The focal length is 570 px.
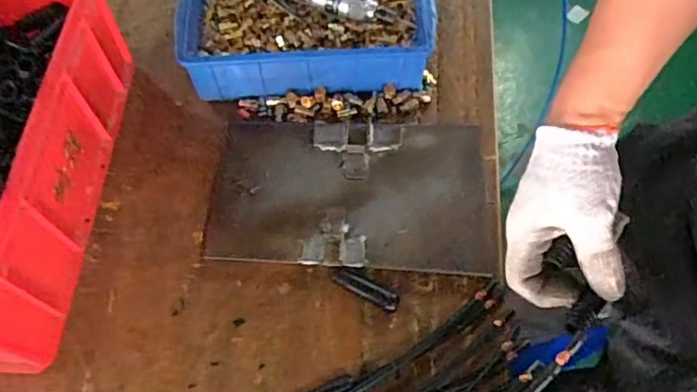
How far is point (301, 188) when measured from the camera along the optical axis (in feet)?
2.059

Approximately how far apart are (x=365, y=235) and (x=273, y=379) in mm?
171

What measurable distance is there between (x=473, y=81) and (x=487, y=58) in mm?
42

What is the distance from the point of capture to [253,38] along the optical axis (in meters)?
0.704

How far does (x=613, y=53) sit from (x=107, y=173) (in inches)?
20.69

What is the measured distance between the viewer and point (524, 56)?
72.32 inches

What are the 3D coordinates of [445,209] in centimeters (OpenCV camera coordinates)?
(10.6, 1.5, 62.7)

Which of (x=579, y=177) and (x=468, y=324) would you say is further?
(x=468, y=324)

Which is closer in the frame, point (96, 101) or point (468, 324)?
point (468, 324)

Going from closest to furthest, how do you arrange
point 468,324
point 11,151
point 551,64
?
point 11,151 < point 468,324 < point 551,64

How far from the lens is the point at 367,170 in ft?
2.098

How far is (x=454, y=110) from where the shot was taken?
70.0cm

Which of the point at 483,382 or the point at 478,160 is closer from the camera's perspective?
the point at 483,382

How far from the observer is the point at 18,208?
50.5 cm

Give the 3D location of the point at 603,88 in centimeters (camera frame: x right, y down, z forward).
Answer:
(18.5, -7.8, 41.7)

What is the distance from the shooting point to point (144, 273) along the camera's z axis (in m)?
0.601

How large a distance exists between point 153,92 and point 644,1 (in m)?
0.554

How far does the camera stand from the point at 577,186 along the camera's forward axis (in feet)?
1.370

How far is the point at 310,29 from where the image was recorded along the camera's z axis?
2.313 feet

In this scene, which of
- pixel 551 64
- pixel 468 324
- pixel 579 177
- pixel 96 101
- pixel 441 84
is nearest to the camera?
pixel 579 177

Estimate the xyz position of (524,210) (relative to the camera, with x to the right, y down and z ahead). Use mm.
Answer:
(135, 11, 437)

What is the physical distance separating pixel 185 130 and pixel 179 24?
4.84 inches

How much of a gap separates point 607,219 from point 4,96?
53.6 centimetres
